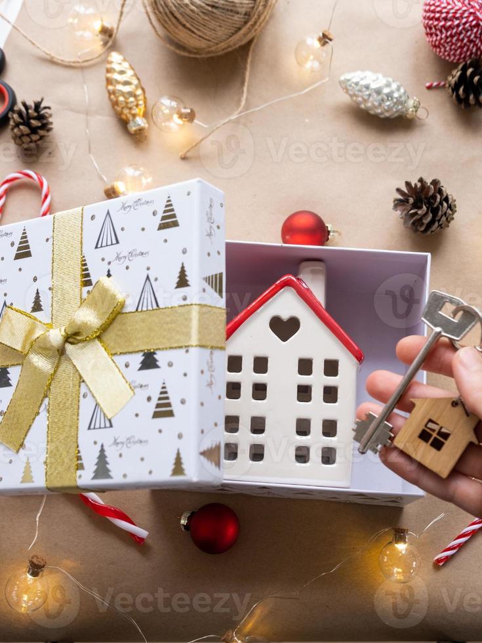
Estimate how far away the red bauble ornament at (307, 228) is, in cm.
68.0
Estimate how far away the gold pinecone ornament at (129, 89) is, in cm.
71.9
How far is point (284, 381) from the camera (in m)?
0.62
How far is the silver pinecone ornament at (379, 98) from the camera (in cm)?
71.2
